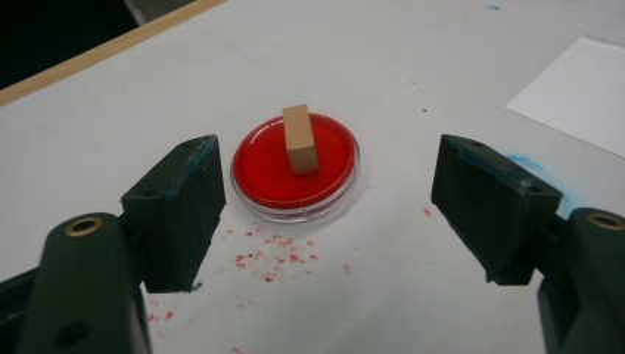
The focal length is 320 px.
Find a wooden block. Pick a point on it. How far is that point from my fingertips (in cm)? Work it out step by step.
Where the fingertips would meet: pixel (326, 163), depth ≈ 10.8 cm
Wooden block: pixel (298, 129), depth ≈ 17.9 cm
Ahead = object depth - fingertip depth = 17.9 - 10.8 = 7.1 cm
Right of the fingertips ≈ -1.3 cm
Down from the fingertips ≈ -2.2 cm
Distance = sqrt(ahead^2 + right^2 + down^2) = sqrt(7.1^2 + (-1.3)^2 + (-2.2)^2) = 7.5 cm
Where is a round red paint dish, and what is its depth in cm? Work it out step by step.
Position in the image: (289, 198)
Opposite edges: (232, 168), (358, 168)
Span in the image = 358 - 232 = 126 px
Actual span ≈ 7.7 cm
Depth = focal length * actual span / span in the image = 320 * 7.7 / 126 = 19.6 cm
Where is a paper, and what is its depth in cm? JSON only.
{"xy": [574, 98], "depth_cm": 21.1}
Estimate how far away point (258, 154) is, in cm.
20.6
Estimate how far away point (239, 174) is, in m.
0.195
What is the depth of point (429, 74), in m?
0.250
